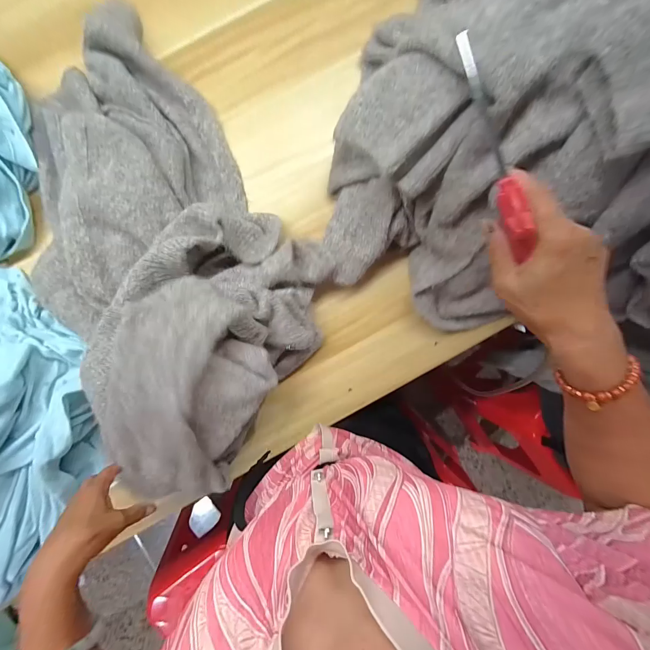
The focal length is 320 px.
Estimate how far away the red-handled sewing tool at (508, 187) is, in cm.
23.4
